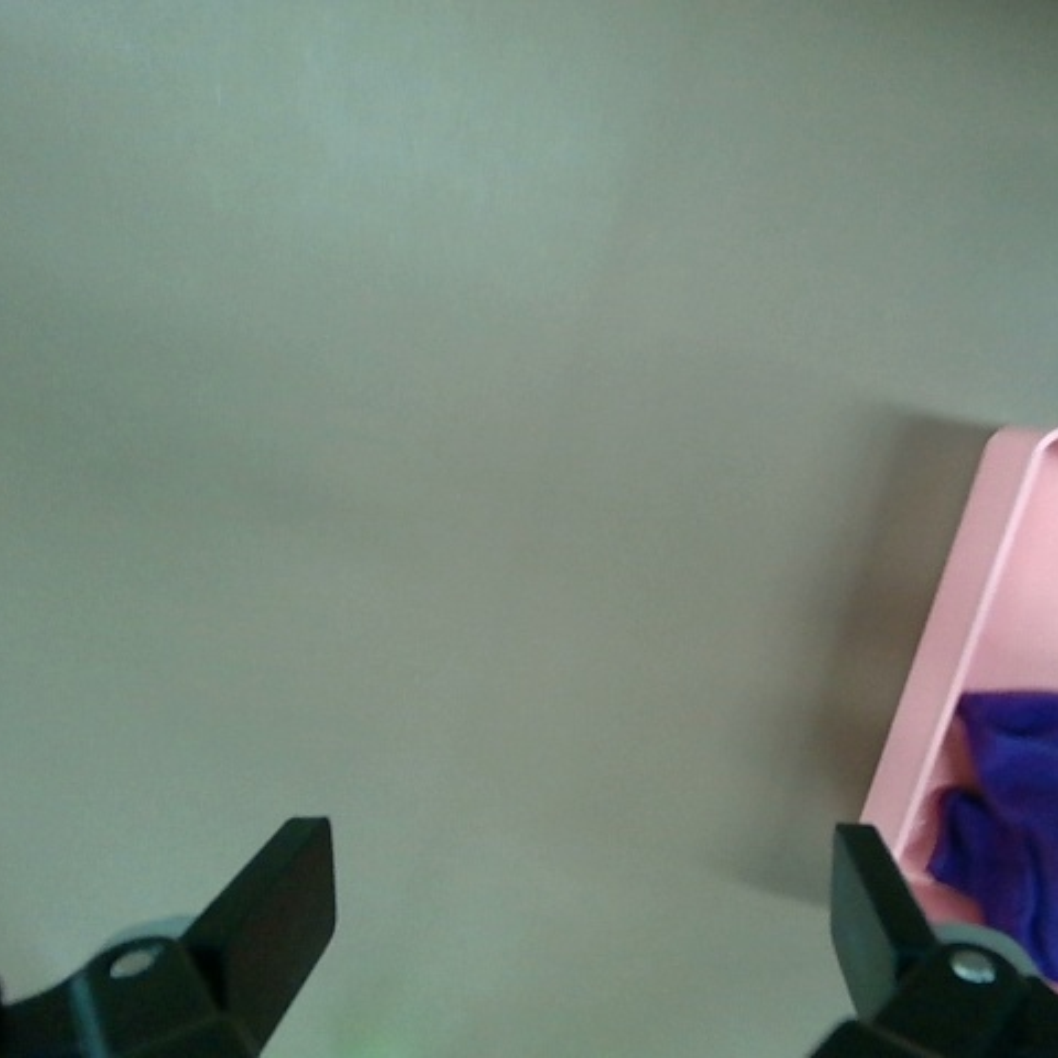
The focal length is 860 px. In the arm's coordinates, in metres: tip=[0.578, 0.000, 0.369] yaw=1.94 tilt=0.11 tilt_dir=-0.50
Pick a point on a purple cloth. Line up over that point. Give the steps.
Purple cloth: at (1012, 843)
Going straight down, the gripper lands at: (677, 516)
Gap right in the image ≈ 0.204 m
Gap up in the image ≈ -0.196 m
Image right, in the arm's axes = (cos(yaw), sin(yaw)) = (cos(1.94), sin(1.94)) = (-0.361, 0.933)
Image up, in the arm's axes = (-sin(yaw), cos(yaw)) = (-0.933, -0.361)
Move = gap right × image right + gap up × image up = 0.204 × (-0.361, 0.933) + (-0.196) × (-0.933, -0.361) = (0.109, 0.261) m
Target = tip + move = (0.578, 0.000) + (0.109, 0.261) = (0.687, 0.261) m
Length of the move = √(0.109² + 0.261²) = 0.283 m
Lined up already (within 0.02 m)? 0.283 ≥ 0.02, so no
